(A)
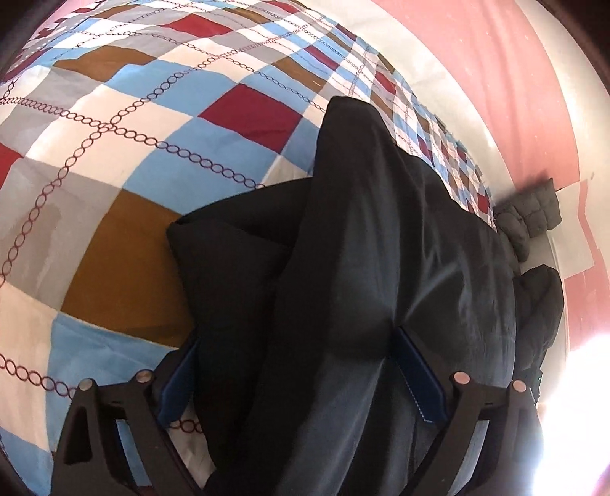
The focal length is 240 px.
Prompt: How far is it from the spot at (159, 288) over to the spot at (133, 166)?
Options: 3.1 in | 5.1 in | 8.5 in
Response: 3.1 in

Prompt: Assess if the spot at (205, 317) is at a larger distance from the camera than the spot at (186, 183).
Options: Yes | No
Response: No

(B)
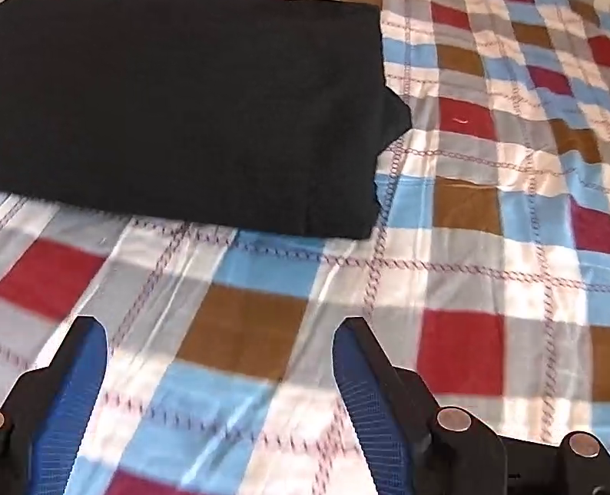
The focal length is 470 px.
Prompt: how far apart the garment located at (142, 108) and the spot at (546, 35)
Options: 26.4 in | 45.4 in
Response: 26.4 in

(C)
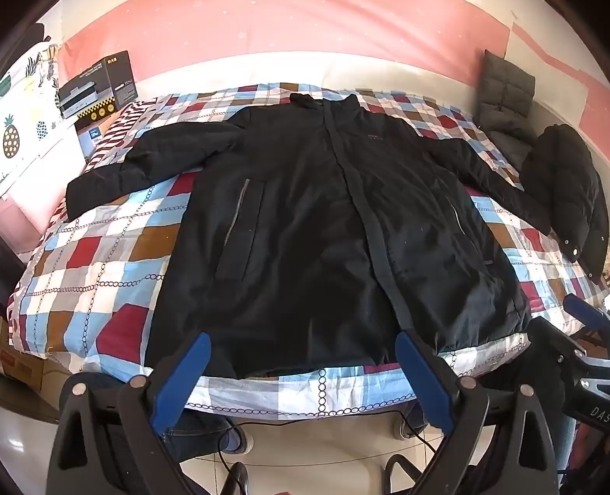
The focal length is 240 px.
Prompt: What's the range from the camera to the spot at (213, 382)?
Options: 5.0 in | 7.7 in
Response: 7.7 in

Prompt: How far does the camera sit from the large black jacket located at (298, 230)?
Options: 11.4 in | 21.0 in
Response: 11.4 in

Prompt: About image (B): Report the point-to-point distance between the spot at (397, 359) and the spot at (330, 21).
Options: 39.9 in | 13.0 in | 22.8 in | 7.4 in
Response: 13.0 in

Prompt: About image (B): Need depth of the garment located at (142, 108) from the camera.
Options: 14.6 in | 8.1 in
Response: 14.6 in

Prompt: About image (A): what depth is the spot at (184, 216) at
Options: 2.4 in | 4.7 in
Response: 4.7 in

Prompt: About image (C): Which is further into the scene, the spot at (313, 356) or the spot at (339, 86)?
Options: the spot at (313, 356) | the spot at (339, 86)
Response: the spot at (339, 86)

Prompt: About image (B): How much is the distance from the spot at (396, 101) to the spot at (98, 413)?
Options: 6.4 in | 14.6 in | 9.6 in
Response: 14.6 in

